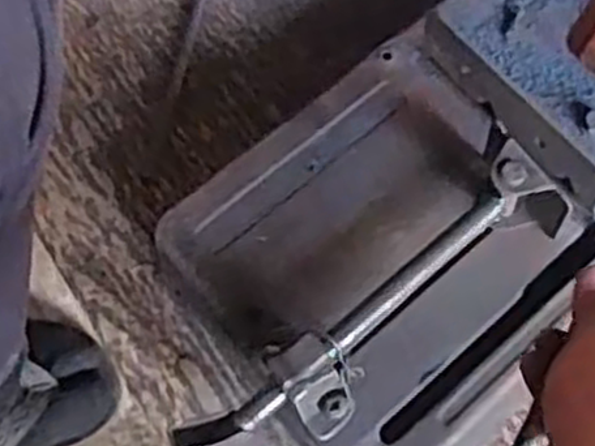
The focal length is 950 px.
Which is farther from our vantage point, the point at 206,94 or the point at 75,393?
the point at 206,94

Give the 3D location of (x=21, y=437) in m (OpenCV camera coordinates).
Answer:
(-0.179, 0.138, 0.648)

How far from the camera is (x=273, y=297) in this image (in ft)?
2.16

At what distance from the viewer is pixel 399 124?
68.8 centimetres

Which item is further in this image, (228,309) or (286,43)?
(286,43)

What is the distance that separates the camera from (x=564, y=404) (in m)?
0.39

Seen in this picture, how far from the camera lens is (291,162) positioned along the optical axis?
69.3cm

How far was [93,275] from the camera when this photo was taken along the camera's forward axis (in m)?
0.75

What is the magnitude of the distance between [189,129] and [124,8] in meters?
0.14

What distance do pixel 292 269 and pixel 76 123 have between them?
10.05 inches

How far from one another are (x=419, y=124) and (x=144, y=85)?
0.844 ft

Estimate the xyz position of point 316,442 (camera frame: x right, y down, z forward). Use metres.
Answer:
(0.013, 0.138, 0.621)

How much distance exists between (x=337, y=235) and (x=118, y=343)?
19.0cm

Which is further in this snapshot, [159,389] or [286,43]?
[286,43]

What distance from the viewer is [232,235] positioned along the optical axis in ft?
2.22

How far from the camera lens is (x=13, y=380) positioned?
0.64 meters

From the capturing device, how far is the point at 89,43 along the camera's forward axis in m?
0.82

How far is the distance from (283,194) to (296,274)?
0.201 ft

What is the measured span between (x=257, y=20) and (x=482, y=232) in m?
0.30

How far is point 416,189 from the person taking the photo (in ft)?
2.19

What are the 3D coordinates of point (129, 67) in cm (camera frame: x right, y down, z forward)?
(-14.4, -13.5, 81.5)
